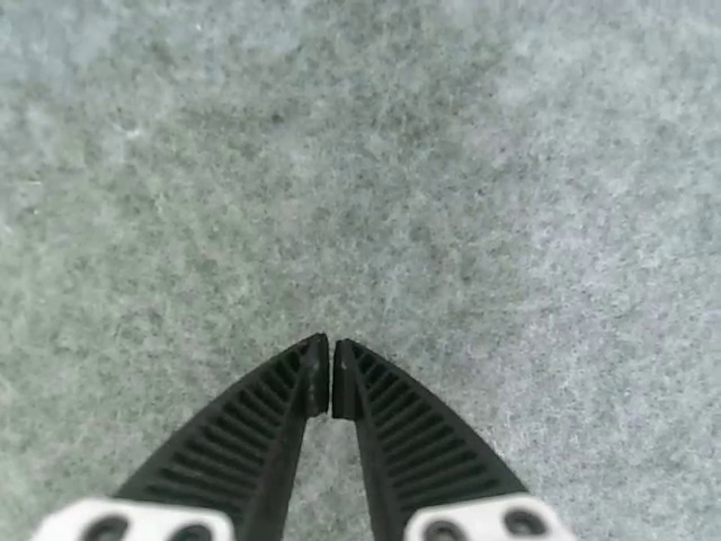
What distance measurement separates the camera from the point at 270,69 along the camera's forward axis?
124mm

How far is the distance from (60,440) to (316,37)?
11.9cm

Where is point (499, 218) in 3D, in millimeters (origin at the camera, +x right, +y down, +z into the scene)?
(34, -14, 134)

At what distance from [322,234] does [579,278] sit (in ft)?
0.231

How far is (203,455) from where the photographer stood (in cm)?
8.9

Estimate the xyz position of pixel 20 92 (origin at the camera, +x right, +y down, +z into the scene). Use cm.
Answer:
(-8.2, -4.2, 11.9)

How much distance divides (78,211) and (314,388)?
71mm

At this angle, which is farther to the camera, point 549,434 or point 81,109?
point 549,434

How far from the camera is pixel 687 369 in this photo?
14.4 centimetres

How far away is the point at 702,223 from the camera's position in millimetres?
140

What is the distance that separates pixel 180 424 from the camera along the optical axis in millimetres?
131

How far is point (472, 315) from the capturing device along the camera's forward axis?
0.136 m

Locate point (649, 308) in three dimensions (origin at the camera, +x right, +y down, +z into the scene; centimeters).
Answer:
(7.7, 1.0, 14.1)

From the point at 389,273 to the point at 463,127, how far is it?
42 millimetres

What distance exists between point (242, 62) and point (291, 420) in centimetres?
8.5

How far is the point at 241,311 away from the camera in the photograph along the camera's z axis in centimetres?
12.9

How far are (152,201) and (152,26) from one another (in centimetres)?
4.1

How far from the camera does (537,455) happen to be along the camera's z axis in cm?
14.2

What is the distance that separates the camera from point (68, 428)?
12.8 centimetres

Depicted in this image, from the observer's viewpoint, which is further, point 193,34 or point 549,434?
point 549,434
